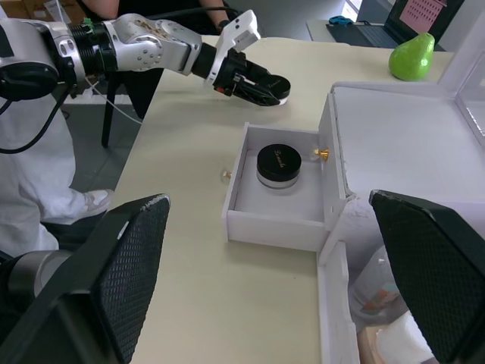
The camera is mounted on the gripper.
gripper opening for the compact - 46 millimeters
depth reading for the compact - 326 millimeters
